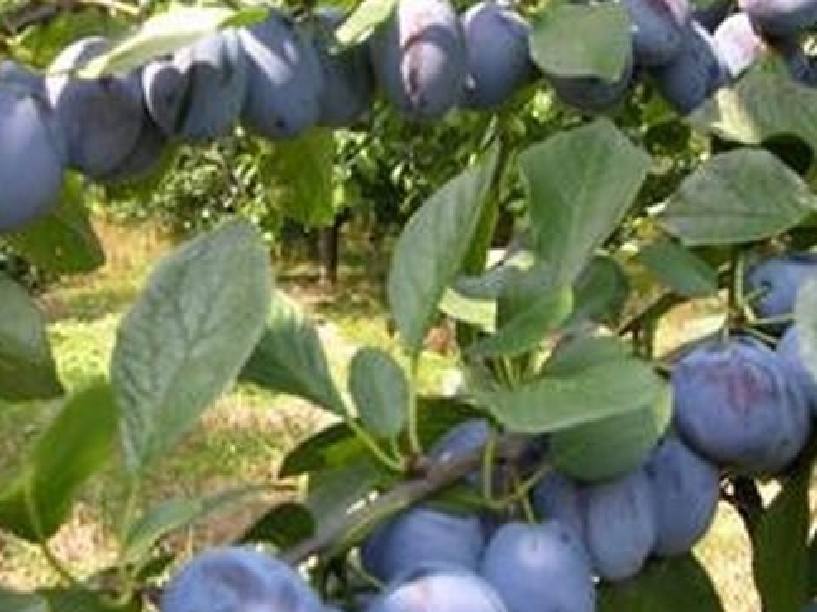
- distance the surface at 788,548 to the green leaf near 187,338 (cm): 28
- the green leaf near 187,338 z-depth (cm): 63
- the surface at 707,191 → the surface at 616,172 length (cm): 5
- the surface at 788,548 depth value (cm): 84
